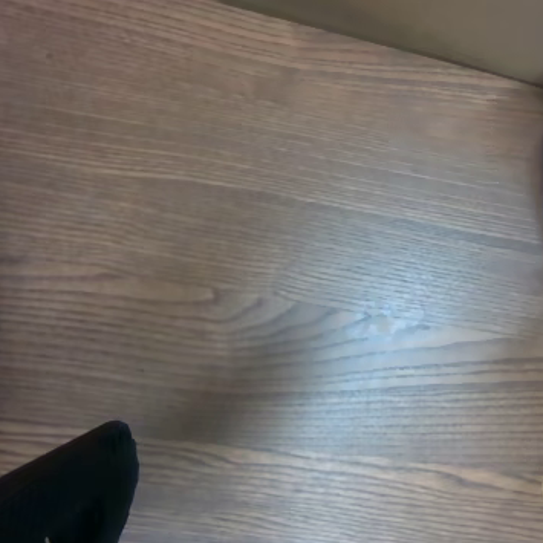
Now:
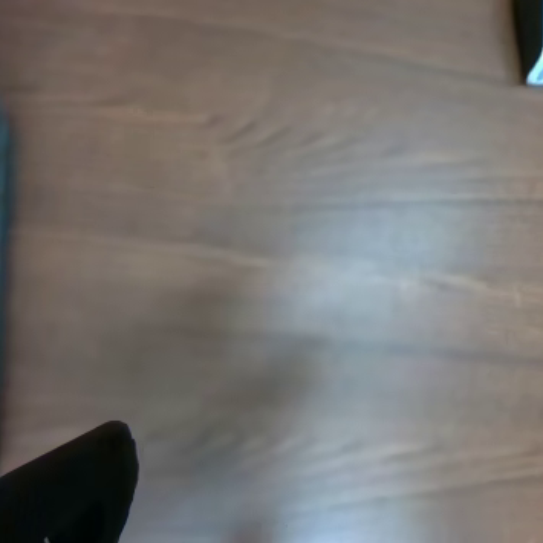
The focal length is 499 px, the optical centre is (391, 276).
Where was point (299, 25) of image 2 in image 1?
[317, 187]
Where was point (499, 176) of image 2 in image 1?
[528, 355]
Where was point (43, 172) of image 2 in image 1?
[21, 356]
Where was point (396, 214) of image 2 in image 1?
[414, 401]
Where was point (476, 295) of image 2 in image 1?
[498, 493]
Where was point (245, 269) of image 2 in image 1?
[242, 468]
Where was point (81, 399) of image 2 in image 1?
out of view
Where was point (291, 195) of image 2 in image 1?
[298, 380]
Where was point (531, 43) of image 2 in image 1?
out of view
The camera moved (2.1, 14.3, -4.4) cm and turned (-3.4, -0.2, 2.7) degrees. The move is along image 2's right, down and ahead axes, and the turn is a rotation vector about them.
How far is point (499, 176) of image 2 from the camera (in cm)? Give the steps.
Match in image 1: (528, 355)
Lens distortion: small
With the camera's turn undone = (528, 355) rotated by (3.4, 0.2, -2.7) degrees = (532, 318)
Disparity in y = 318 − 176 = 142 px
Pixels from centre = 318 − 276 = 42 px
Depth = (focal length × move down − pixels from centre × move ahead) ÷ disparity = (499 × 14.3 − 42 × (-4.4)) ÷ 142 = (7135.7 − (-184.8)) ÷ 142 = 7320.5 ÷ 142 = 51.6 cm
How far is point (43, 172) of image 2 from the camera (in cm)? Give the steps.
Match in image 1: (21, 356)
Lens distortion: small
With the camera's turn undone = (21, 356) rotated by (3.4, 0.2, -2.7) degrees = (30, 343)
Disparity in y = 343 − 172 = 171 px
Pixels from centre = 343 − 276 = 67 px
Depth = (focal length × move down − pixels from centre × move ahead) ÷ disparity = (499 × 14.3 − 67 × (-4.4)) ÷ 171 = (7135.7 − (-294.8)) ÷ 171 = 7430.5 ÷ 171 = 43.5 cm
